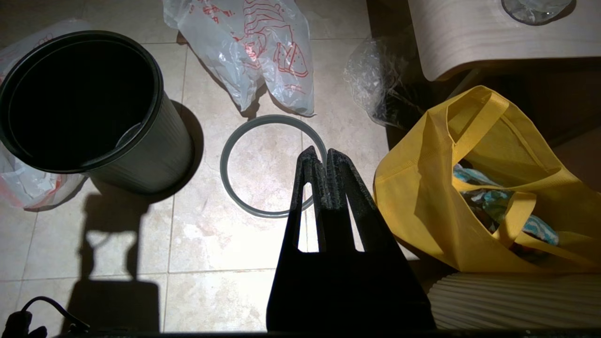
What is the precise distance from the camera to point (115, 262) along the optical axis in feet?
2.18

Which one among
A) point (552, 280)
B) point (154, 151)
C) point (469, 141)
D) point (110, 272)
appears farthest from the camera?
point (110, 272)

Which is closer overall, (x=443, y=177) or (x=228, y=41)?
(x=443, y=177)

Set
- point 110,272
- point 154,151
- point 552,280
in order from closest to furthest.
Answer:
1. point 552,280
2. point 154,151
3. point 110,272

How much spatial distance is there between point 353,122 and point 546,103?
45.9cm

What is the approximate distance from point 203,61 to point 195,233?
41.7cm

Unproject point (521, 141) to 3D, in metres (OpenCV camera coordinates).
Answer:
(0.302, -0.040, 0.411)

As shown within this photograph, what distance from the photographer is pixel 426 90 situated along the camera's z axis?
73.7 cm

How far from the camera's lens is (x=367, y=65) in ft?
2.60

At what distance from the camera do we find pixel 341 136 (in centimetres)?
76.2

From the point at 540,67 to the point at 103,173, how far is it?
65.4 centimetres

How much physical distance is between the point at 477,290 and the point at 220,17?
774mm

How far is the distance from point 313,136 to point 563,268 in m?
0.52

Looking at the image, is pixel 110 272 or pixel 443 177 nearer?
pixel 443 177

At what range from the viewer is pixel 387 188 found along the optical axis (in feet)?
2.14

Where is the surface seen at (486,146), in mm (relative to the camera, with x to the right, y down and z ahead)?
(286, -36, 463)

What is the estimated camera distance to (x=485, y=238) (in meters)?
0.38

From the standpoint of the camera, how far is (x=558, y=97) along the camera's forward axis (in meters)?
0.68

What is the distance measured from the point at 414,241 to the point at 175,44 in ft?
2.57

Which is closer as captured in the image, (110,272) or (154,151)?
(154,151)

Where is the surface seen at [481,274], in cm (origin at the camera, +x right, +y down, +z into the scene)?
(28.9, 16.7, 48.1)

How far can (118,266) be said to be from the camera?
0.66 m

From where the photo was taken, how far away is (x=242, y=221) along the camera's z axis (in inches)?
27.34
